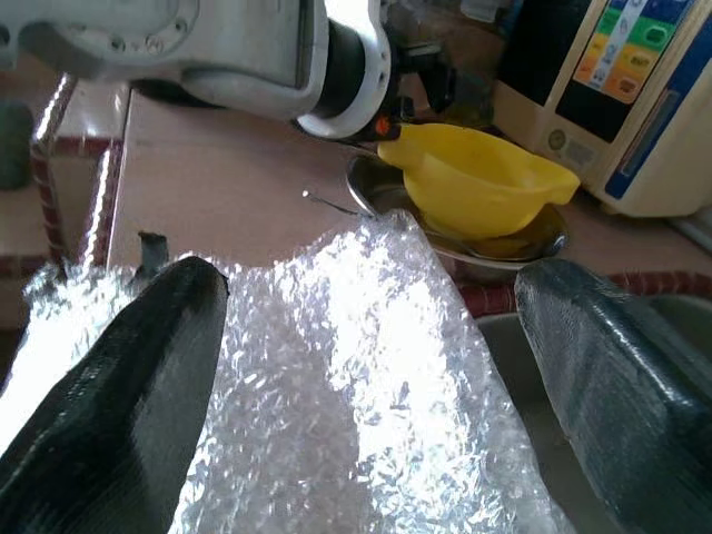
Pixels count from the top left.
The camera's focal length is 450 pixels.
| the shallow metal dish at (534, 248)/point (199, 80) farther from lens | shallow metal dish at (534, 248) |
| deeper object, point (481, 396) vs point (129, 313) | point (481, 396) |
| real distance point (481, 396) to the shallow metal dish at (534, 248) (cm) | 17 |
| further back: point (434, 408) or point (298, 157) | point (298, 157) |
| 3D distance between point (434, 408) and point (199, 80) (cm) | 16 |
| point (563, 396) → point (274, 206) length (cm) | 26 |
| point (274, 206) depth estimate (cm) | 31 |
